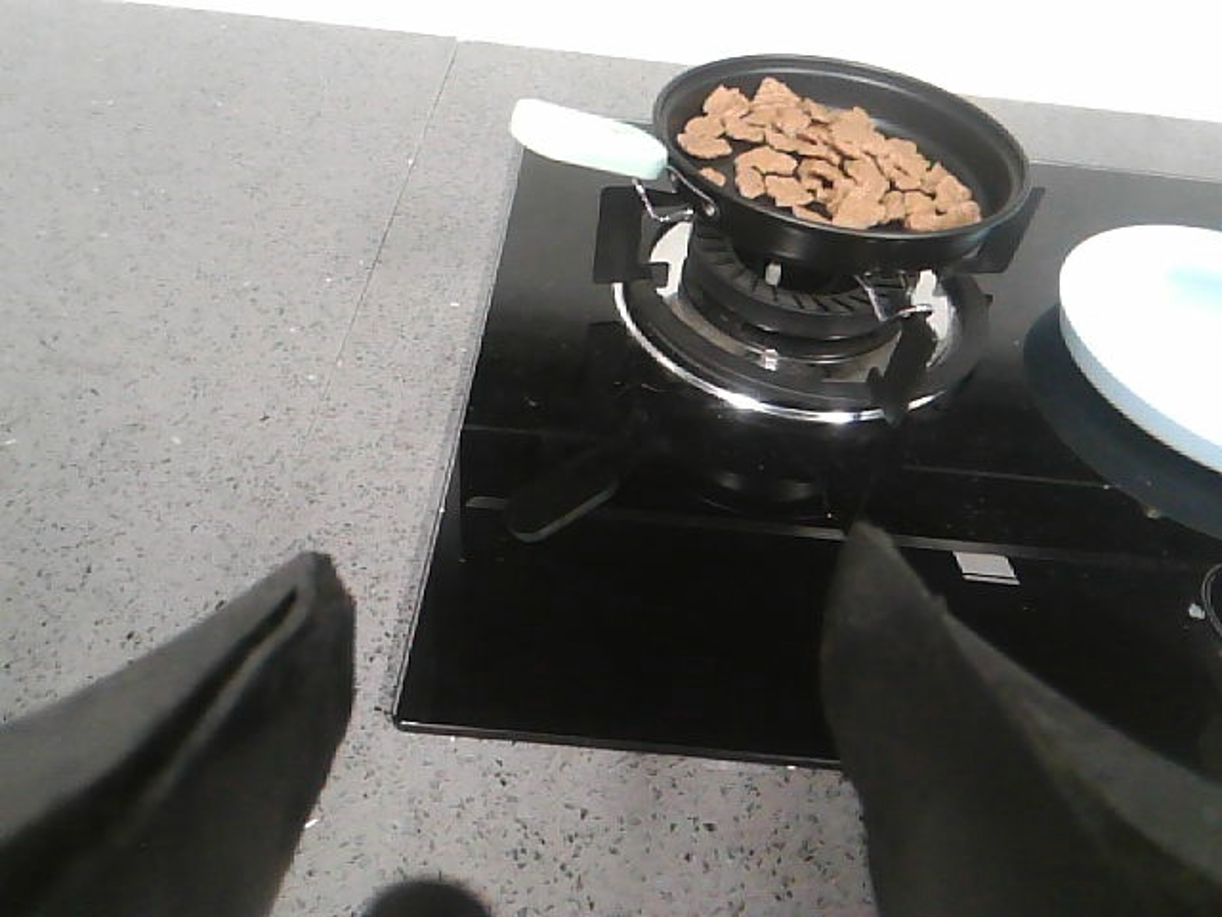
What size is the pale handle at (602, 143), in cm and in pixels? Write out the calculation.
Real size ≈ 6.2 cm
Edges: (510, 120), (666, 160)
Size in pixels = √((666 − 510)² + (160 − 120)²) = 161 px
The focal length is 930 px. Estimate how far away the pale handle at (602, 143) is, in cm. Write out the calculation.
Depth = focal length × real size ÷ size in pixels = 930 × 6.2 ÷ 161 = 35.8 cm
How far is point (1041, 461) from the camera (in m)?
0.408
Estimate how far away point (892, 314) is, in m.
0.375
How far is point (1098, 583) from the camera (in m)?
0.362
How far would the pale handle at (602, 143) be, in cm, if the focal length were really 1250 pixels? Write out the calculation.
Depth = focal length × real size ÷ size in pixels = 1250 × 6.2 ÷ 161 = 48.1 cm
